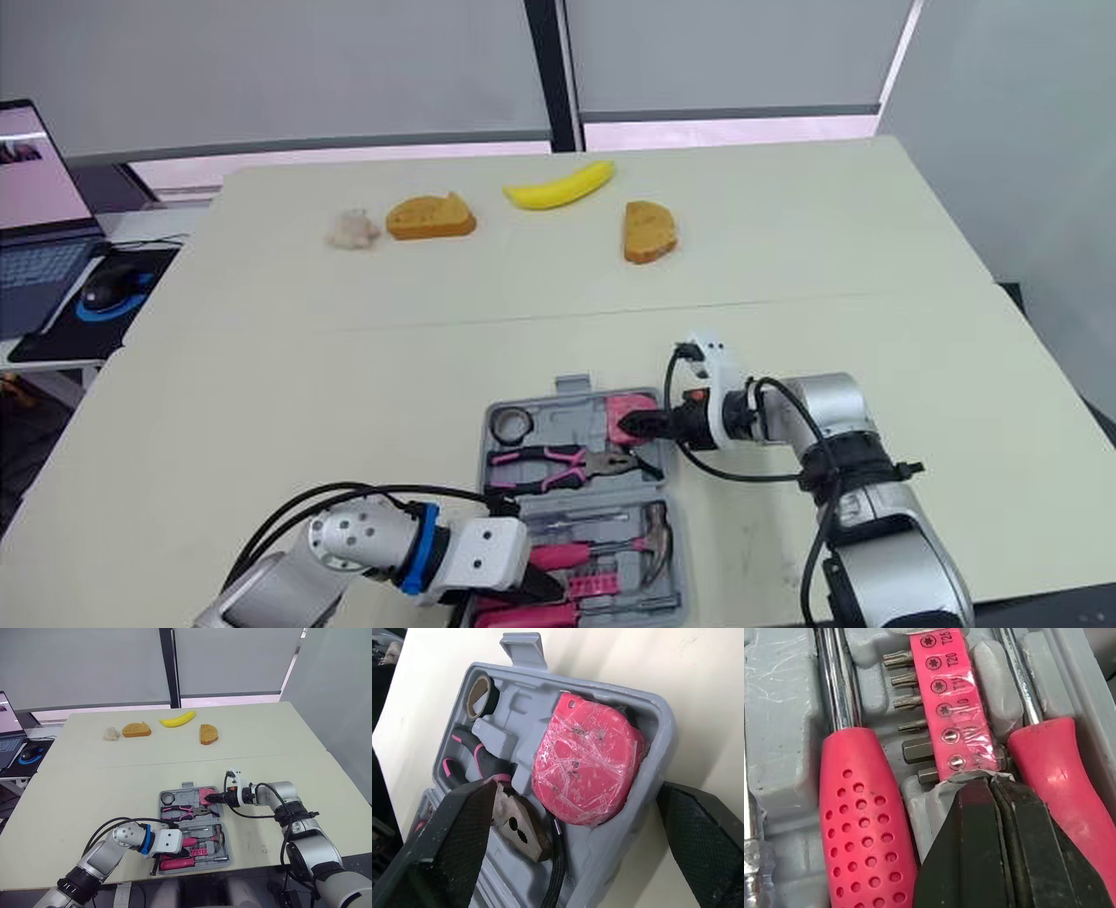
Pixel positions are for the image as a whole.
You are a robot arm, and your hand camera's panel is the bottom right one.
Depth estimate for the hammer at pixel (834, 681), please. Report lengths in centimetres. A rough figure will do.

Around 12 centimeters.

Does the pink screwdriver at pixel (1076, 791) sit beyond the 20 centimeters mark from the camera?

No.

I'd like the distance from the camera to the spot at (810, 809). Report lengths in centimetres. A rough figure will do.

Around 11 centimeters.

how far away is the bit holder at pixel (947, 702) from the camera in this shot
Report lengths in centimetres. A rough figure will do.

Around 11 centimeters.

